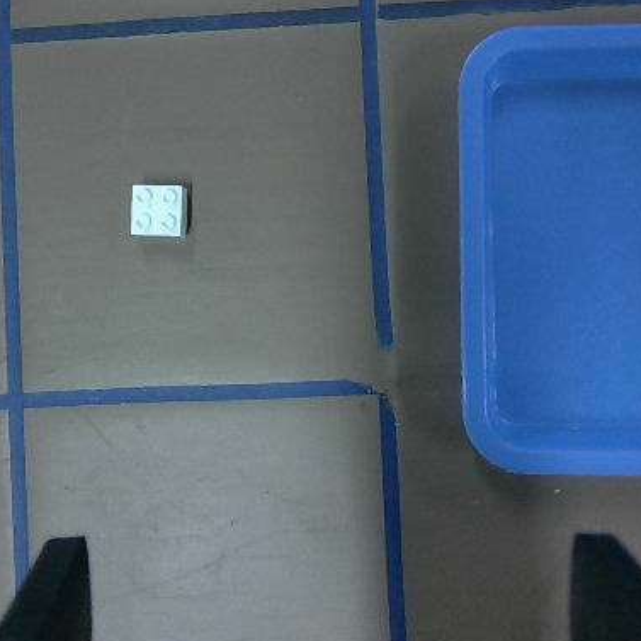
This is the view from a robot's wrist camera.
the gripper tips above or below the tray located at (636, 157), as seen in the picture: below
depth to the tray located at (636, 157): 49.0 cm
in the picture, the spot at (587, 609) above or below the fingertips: below
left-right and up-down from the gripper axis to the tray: right by 21.4 cm, up by 8.7 cm
